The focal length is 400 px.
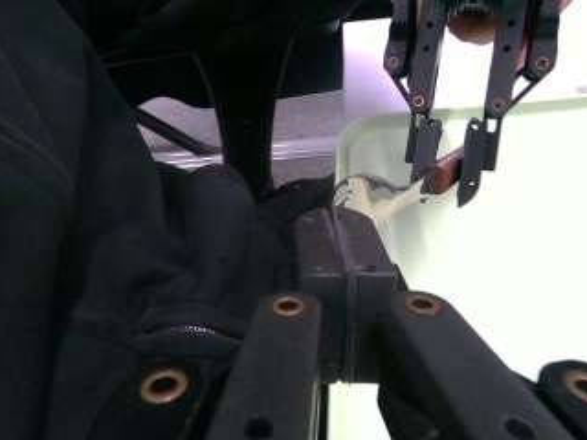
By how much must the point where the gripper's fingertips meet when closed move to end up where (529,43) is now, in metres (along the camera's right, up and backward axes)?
(0.092, 0.083, -0.057)

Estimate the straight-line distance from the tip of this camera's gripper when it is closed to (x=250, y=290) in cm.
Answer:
14.5

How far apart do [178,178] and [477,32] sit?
0.703ft

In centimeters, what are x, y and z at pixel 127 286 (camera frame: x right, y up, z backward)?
(-9.2, -3.7, -22.1)

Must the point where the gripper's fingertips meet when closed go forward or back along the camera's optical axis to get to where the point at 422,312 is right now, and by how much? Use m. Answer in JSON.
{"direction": "back", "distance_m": 0.042}

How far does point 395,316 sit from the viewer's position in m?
0.070

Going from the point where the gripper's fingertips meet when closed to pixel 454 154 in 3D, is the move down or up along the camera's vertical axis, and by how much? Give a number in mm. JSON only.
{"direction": "up", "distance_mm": 37}

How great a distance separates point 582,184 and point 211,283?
24.7 cm

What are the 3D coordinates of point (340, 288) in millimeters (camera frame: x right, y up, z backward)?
(10, -14, -83)

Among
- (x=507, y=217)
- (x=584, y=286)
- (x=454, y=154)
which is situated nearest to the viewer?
(x=454, y=154)

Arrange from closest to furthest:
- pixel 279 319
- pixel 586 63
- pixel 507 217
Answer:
pixel 279 319, pixel 507 217, pixel 586 63

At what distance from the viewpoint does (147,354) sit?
19.8cm

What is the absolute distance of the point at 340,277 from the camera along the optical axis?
8.4 centimetres

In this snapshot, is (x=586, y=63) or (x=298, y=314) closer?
(x=298, y=314)

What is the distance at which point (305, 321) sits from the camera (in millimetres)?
69

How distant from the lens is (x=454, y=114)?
32.7 cm

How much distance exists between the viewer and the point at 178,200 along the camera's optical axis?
28.3 cm

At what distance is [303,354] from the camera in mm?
60

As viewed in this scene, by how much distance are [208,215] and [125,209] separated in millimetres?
50

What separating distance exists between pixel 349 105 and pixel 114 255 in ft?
0.829

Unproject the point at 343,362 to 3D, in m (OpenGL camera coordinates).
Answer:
(0.011, -0.030, -0.084)

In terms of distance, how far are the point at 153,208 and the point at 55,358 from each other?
0.341 feet

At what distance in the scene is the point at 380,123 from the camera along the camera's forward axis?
13.37 inches

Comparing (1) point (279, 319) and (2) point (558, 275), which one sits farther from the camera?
(2) point (558, 275)

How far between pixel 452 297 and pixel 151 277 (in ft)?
0.565

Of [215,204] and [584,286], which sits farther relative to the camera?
[215,204]

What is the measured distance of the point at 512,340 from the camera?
20.3cm
